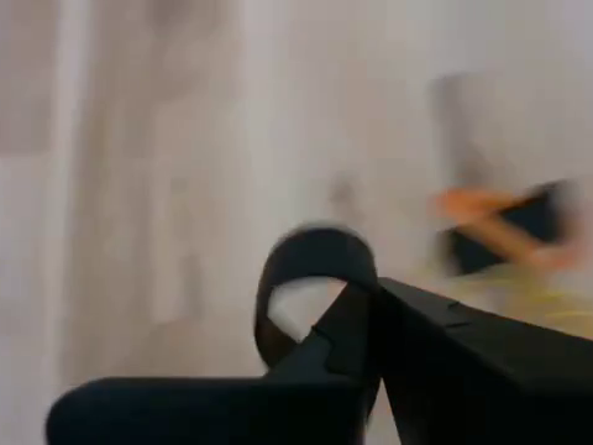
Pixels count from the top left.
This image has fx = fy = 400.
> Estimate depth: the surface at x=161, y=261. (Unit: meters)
0.175 m.
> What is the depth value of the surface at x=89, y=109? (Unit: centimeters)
19.7 cm.
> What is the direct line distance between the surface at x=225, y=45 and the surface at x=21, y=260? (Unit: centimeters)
13.5 cm.
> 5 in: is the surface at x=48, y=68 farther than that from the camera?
Yes.
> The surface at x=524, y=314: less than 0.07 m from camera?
No.
